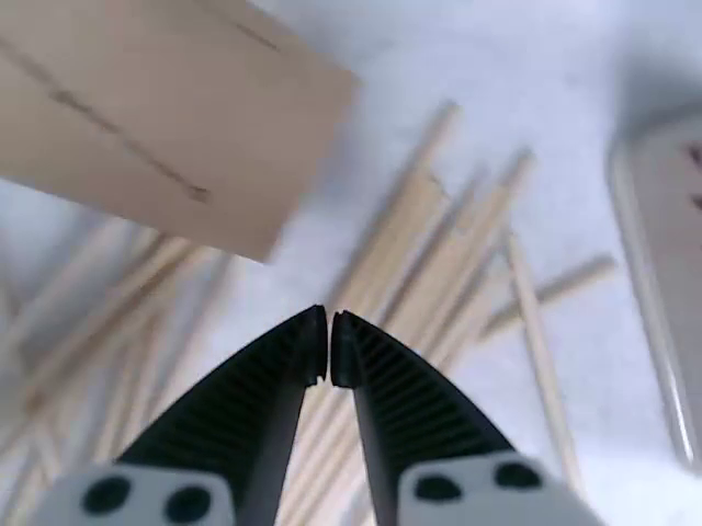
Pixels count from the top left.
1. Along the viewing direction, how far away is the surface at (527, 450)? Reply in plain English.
The camera sees the surface at (527, 450) at a depth of 17.9 centimetres.
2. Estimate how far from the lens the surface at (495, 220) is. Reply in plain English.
From where the picture was taken, the surface at (495, 220) is about 16.9 centimetres away.
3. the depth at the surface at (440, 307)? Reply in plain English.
The surface at (440, 307) appears at a camera distance of 17.0 centimetres.
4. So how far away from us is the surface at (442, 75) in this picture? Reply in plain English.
The surface at (442, 75) lies at roughly 16.3 centimetres from the camera.
